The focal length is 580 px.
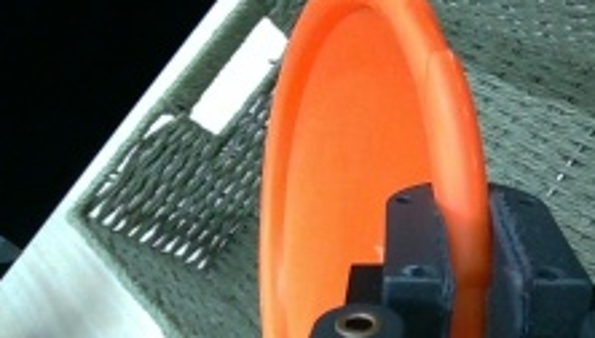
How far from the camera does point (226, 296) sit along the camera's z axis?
1.351 ft

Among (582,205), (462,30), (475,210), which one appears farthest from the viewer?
(462,30)

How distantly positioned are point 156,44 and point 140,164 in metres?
0.51

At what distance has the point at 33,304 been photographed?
560 mm

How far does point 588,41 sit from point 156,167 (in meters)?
0.27

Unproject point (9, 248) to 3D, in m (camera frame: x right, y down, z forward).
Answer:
(-0.200, 0.057, 0.452)

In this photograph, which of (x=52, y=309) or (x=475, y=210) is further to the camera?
(x=52, y=309)

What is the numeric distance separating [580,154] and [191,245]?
0.26 meters

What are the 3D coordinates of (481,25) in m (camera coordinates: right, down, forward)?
(0.124, -0.098, 0.383)

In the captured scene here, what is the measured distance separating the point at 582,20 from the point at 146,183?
0.27m

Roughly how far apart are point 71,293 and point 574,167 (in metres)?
0.43

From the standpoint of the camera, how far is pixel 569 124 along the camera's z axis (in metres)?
0.32

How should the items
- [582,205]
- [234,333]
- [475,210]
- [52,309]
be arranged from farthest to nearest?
[52,309] > [234,333] > [582,205] > [475,210]

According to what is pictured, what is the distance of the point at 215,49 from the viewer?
36.9 cm

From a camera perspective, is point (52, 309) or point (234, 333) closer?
point (234, 333)

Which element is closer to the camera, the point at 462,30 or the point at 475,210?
the point at 475,210

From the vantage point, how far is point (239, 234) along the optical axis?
43.3 cm

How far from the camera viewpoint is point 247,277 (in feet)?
1.35

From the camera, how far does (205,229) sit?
418 mm

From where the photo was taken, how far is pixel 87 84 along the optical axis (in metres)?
0.80

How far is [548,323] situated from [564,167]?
0.901 ft

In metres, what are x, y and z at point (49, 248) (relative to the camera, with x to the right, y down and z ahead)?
(-0.226, 0.074, 0.588)

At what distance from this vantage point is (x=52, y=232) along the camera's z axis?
598 mm
